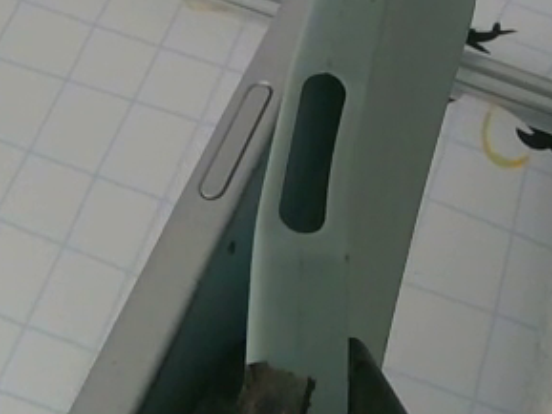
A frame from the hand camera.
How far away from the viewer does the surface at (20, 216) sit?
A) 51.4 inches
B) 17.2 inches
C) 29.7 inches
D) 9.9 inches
C)

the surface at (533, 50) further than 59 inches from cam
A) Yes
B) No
B)

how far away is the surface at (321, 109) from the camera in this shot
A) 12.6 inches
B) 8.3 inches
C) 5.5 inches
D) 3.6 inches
D)

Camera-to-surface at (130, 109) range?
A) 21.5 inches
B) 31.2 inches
B)

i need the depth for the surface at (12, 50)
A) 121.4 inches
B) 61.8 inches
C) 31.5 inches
C)

